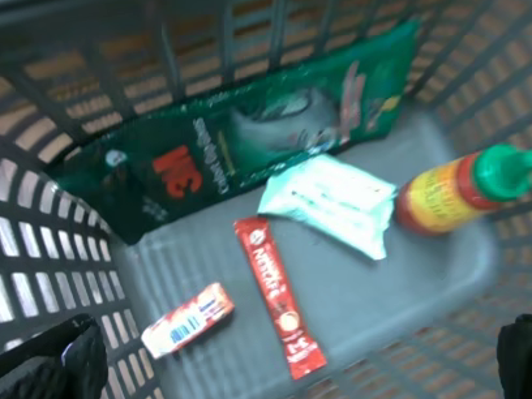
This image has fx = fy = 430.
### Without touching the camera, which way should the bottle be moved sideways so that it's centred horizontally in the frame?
Left

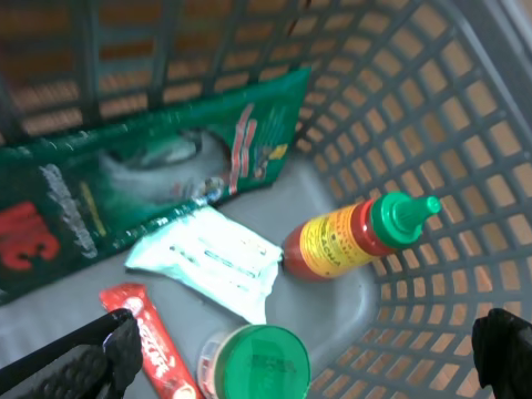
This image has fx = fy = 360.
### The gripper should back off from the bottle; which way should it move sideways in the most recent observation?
Left

